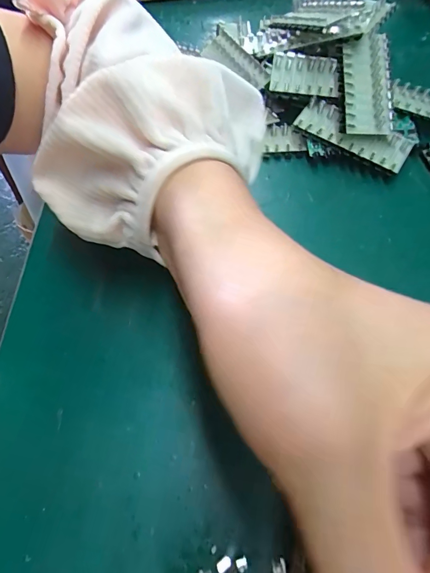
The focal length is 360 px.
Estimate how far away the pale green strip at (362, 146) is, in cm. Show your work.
Edge pixels: (302, 109), (406, 158)
Real size ≈ 8.2 cm
Size in pixels = √((406 − 302)² + (158 − 109)²) = 115 px
Depth = focal length × real size / size in pixels = 360 × 8.2 / 115 = 25.7 cm
